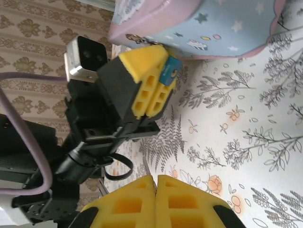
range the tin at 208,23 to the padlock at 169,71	5.5 centimeters.
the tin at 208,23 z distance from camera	11.0 centimeters.
